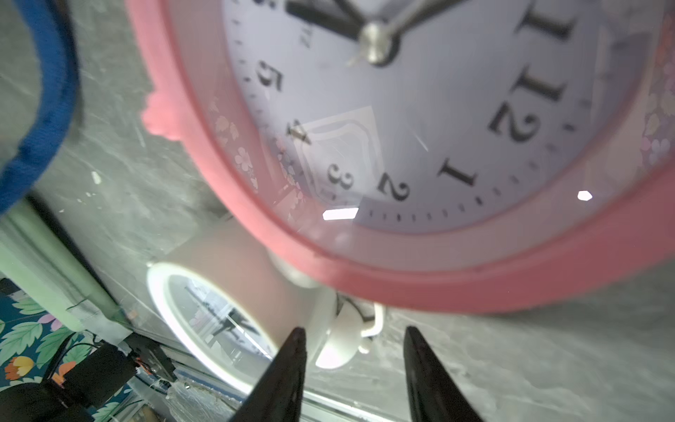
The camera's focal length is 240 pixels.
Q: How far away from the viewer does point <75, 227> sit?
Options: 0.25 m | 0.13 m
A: 0.25 m
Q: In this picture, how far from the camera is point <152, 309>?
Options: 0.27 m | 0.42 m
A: 0.27 m
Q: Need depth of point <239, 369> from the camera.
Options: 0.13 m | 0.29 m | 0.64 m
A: 0.13 m
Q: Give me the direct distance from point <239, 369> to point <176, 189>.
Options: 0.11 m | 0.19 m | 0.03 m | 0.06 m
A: 0.11 m
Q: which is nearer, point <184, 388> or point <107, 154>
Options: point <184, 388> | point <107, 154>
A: point <107, 154>
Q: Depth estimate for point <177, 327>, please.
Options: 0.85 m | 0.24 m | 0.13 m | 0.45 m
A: 0.13 m
